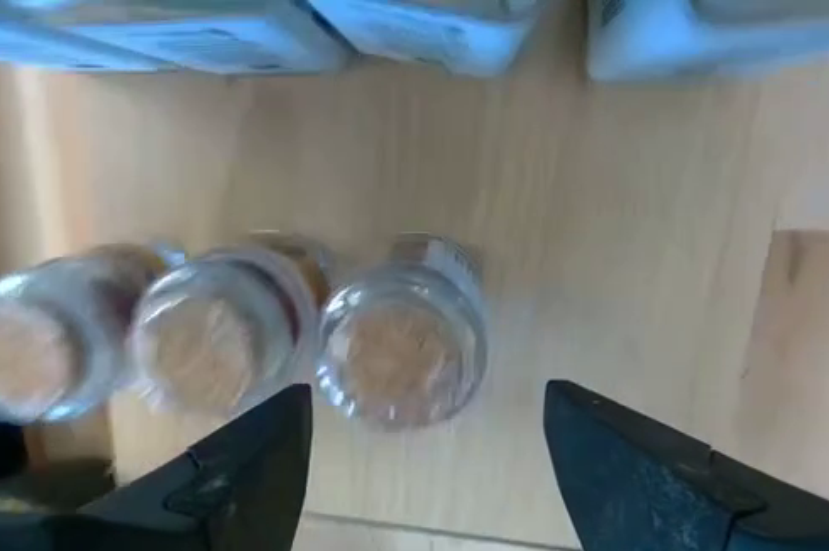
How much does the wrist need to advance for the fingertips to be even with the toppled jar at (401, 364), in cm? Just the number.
0.6
